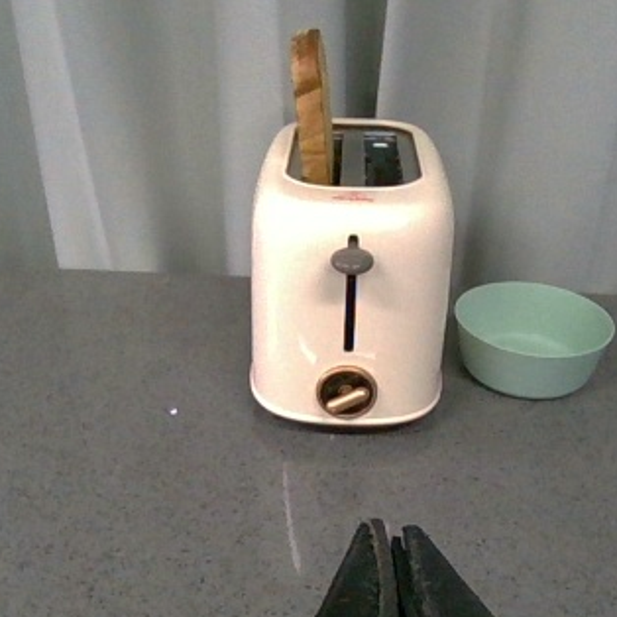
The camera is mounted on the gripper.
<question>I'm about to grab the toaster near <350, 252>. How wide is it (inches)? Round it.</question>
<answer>Looks like 5 inches.</answer>
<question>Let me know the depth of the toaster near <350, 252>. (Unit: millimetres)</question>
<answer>It's about 444 millimetres away.</answer>
